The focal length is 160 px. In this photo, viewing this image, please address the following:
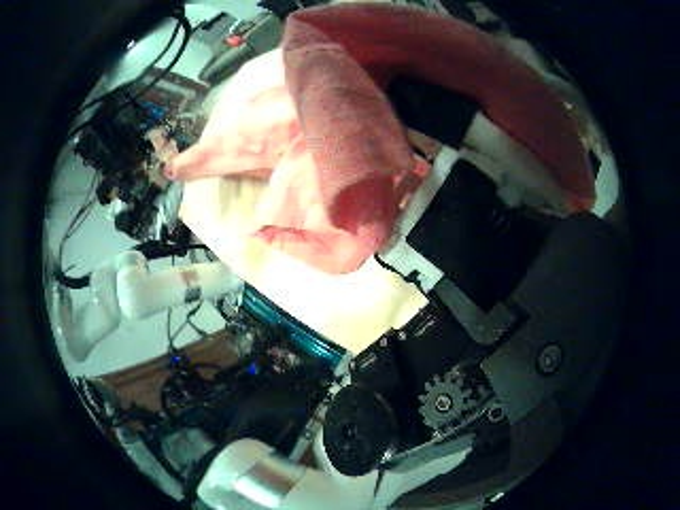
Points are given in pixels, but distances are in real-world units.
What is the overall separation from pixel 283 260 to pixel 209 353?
1517 millimetres

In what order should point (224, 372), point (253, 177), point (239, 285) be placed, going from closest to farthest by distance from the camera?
point (224, 372) → point (253, 177) → point (239, 285)

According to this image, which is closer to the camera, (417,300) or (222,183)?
(417,300)

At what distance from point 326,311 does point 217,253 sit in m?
0.346

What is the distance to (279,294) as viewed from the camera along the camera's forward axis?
0.999 feet

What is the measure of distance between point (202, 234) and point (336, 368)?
0.541 m

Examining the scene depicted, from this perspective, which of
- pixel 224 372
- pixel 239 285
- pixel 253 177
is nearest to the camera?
pixel 224 372

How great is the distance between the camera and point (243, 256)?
1.116 ft

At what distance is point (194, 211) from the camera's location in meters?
0.442

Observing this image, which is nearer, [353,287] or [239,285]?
[353,287]

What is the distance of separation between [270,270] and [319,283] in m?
0.112

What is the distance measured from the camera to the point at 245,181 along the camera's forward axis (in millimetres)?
326

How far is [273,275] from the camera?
1.011 feet

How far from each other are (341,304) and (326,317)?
0.040 metres

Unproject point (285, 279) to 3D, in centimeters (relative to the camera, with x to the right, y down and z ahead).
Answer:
(-9.4, 5.5, 29.6)

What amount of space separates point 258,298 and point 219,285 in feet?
0.355

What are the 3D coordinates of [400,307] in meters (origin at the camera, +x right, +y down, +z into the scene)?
(0.097, 0.084, 0.221)

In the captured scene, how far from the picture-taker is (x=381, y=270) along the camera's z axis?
0.752ft

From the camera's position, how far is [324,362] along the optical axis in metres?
0.334

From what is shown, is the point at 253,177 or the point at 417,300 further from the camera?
the point at 253,177

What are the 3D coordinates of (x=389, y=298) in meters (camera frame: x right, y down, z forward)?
(0.081, 0.071, 0.227)

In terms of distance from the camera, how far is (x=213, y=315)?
1397 mm

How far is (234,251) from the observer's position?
353 mm
